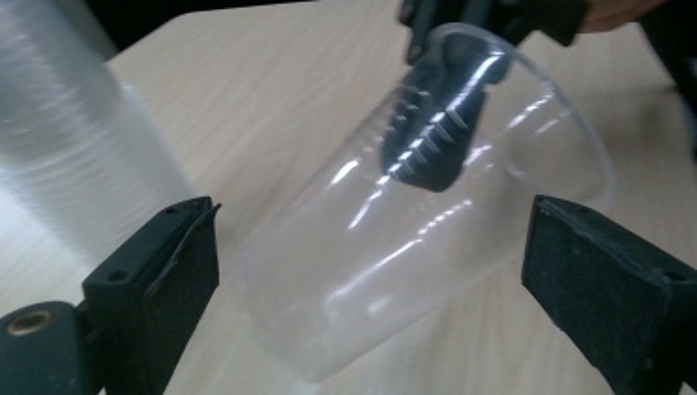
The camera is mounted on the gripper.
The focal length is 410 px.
Q: Would you say the surface at <525, 332> is behind the surface at <549, 291>, depth-wise, from the camera's view?
A: Yes
Q: Does the camera see the surface at <594, 4> from a shorter distance than the surface at <250, 214>?
A: Yes
Q: How far does the surface at <94, 165> lie from the point of view of this shot? Round it.
A: 0.17 metres
Q: The surface at <516, 287> or the surface at <154, 394>, which one's closer?
A: The surface at <154, 394>
